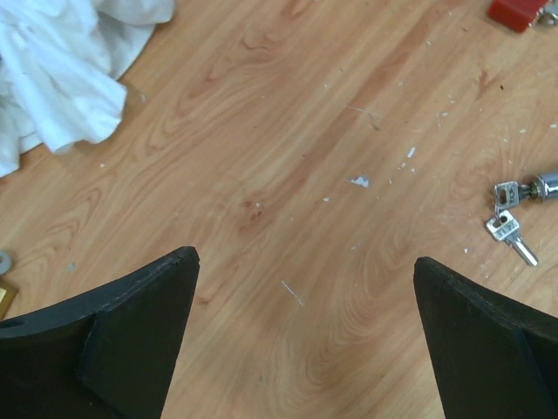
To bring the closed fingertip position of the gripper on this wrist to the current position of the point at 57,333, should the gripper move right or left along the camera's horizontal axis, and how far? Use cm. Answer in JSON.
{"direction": "left", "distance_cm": 5.1}

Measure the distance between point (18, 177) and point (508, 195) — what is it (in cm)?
38.0

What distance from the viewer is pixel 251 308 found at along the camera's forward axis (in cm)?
27.0

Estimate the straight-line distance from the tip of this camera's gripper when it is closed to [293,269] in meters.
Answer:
0.122

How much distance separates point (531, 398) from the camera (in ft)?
0.220

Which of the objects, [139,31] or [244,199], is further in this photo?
[139,31]

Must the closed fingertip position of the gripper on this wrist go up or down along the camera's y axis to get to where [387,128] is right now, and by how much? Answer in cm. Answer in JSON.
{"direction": "up", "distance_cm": 8.0}

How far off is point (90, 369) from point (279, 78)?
0.852ft

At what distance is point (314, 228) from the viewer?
0.890 feet

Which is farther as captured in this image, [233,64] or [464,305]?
[233,64]

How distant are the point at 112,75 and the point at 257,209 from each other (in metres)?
0.167

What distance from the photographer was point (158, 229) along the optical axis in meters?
0.295

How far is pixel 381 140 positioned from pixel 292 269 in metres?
0.114

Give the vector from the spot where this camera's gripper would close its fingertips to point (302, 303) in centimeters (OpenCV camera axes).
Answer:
(0.6, 4.6, 11.5)

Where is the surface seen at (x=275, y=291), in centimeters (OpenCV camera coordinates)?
(-0.2, 5.8, 26.9)

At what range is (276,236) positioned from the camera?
0.904ft

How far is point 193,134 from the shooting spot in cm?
30.3

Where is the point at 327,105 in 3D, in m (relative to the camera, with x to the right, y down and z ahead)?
(0.037, -0.079, 0.286)

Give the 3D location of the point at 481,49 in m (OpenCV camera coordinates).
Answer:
(0.152, -0.120, 0.270)

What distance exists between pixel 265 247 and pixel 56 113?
175 mm

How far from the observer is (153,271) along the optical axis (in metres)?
0.117

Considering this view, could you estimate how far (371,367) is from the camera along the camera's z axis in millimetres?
247

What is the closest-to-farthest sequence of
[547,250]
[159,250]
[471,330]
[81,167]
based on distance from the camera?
[471,330]
[547,250]
[159,250]
[81,167]

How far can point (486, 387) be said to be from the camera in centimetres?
8.4

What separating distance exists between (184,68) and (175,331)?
24.6 centimetres

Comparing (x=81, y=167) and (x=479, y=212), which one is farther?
(x=81, y=167)

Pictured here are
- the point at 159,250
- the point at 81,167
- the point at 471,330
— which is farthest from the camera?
the point at 81,167
